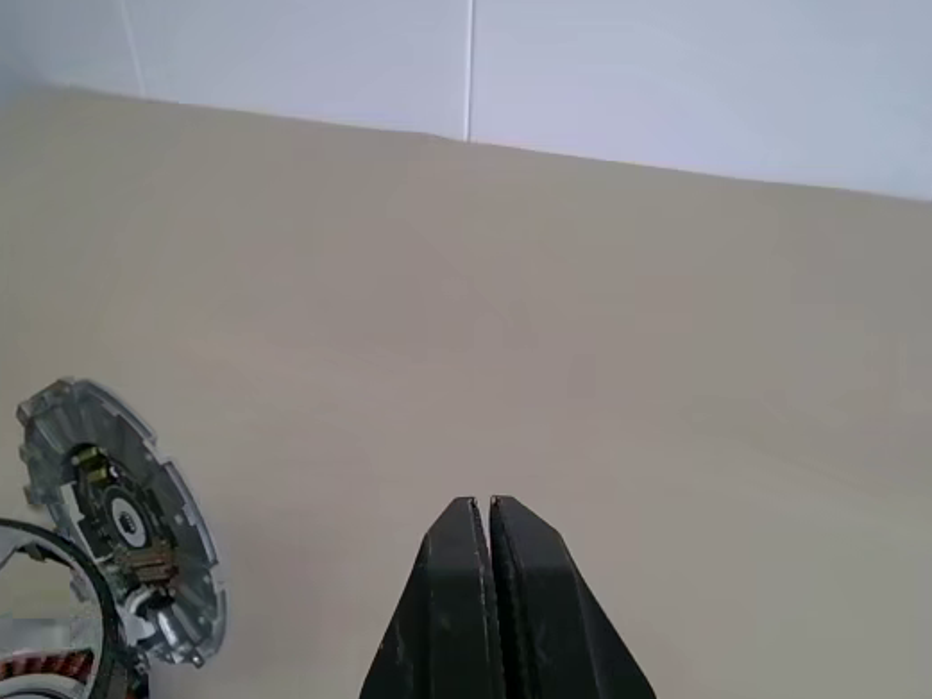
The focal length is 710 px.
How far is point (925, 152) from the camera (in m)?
0.53
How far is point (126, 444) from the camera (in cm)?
18.1
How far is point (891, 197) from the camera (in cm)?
55.5
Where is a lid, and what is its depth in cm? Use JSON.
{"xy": [113, 494], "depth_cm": 20.4}
